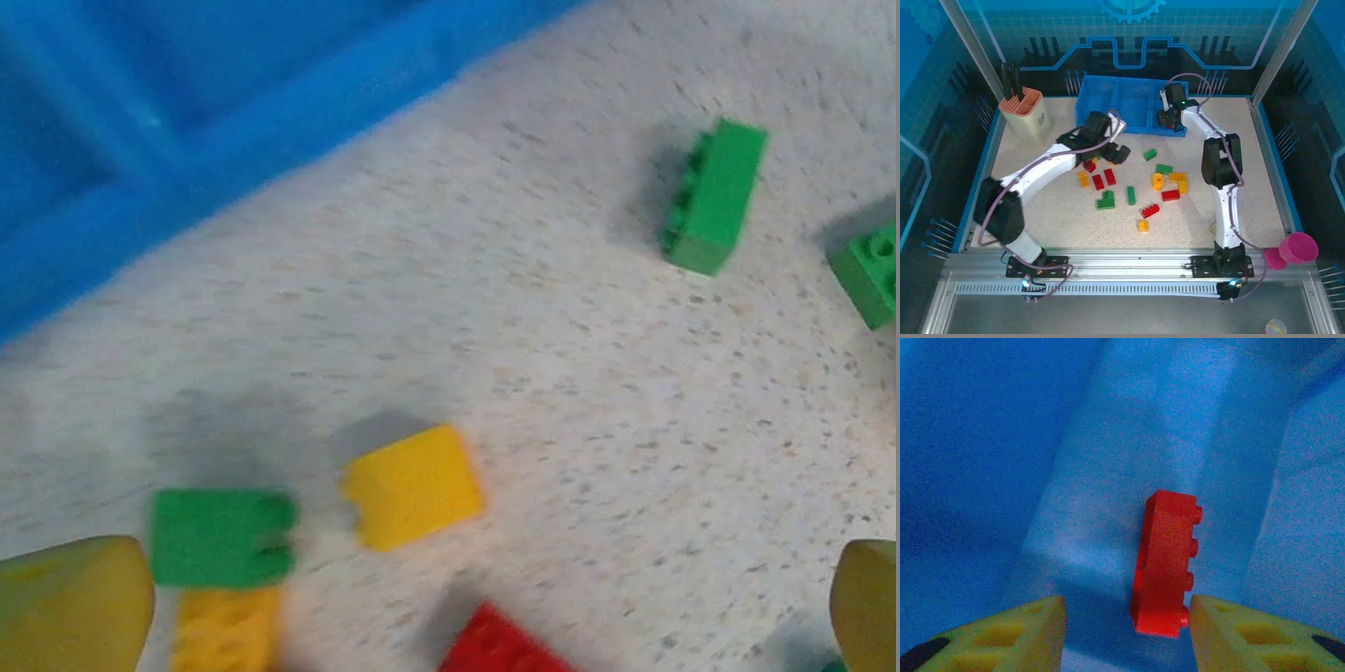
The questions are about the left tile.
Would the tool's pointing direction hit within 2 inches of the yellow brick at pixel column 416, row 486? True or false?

false

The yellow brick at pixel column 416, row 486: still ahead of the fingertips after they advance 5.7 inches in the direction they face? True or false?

false

